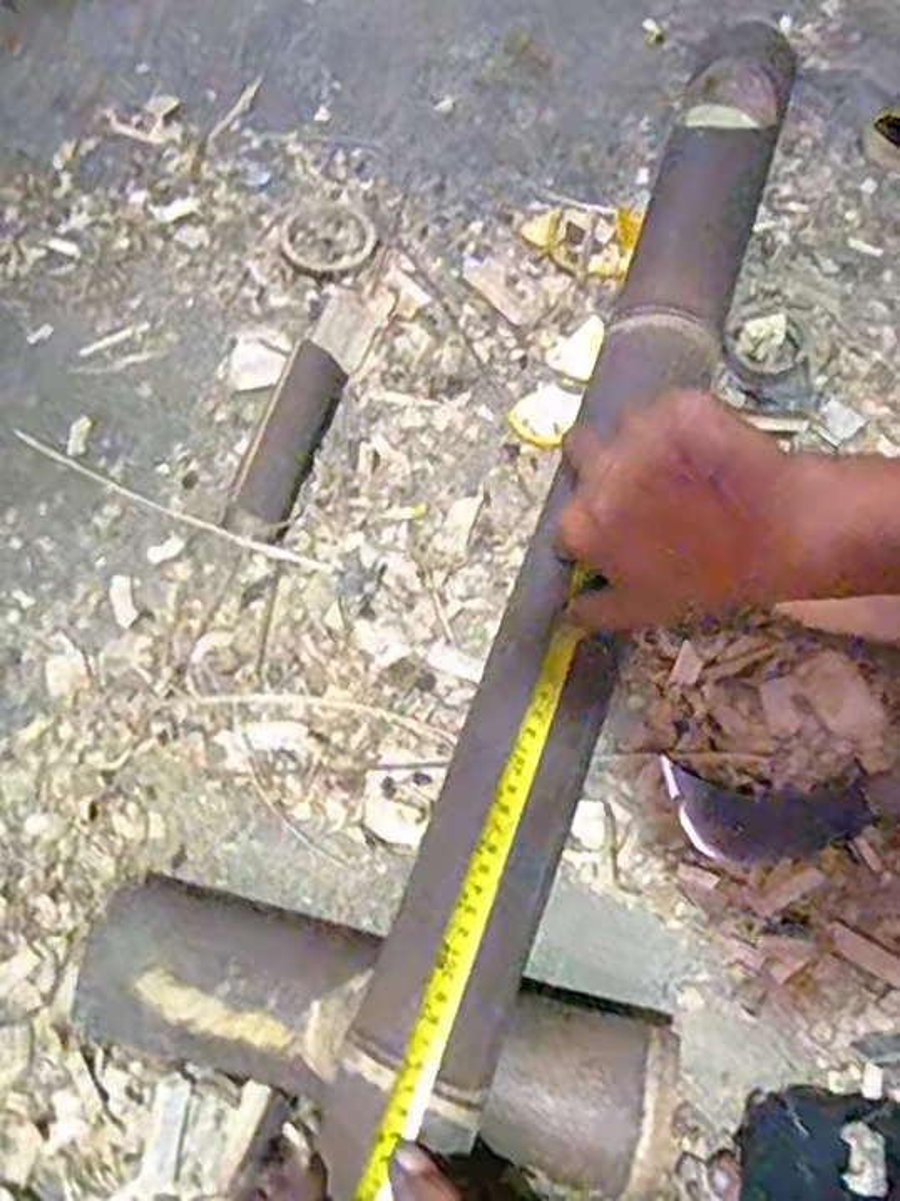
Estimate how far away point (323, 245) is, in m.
0.741
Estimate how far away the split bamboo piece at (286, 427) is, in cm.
65.2
